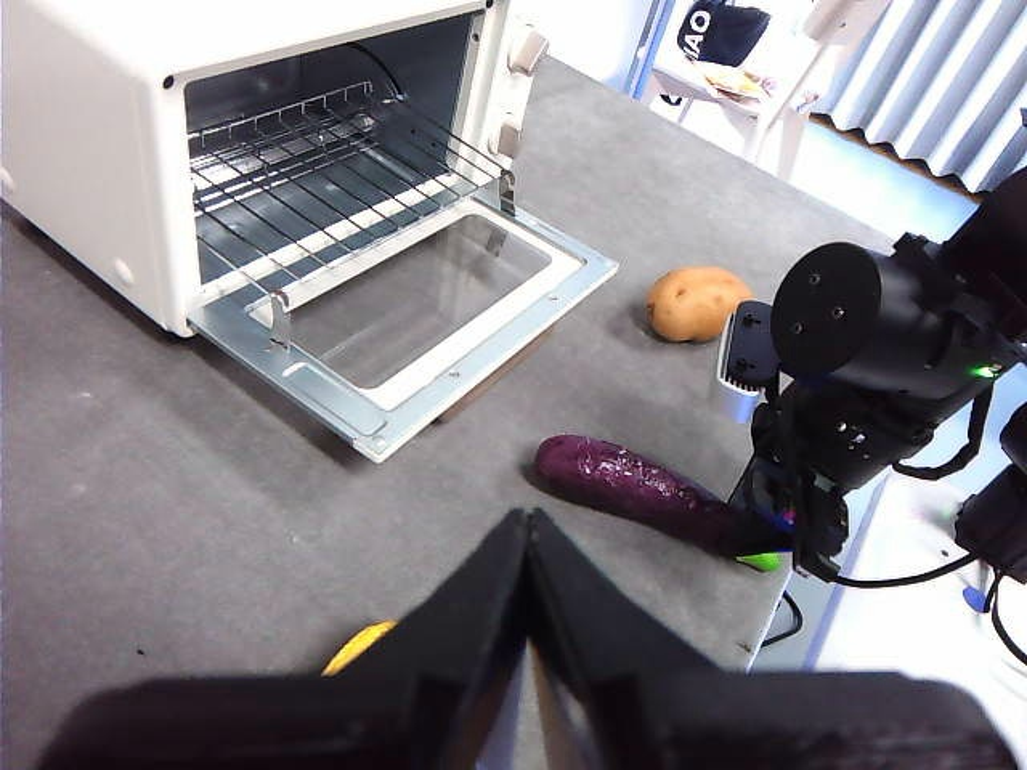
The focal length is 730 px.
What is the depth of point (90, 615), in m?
0.362
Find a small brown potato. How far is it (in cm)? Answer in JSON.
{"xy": [690, 305], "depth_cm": 59.0}
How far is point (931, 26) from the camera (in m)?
2.742
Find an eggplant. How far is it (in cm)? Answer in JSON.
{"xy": [597, 474], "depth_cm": 45.9}
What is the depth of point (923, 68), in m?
2.834
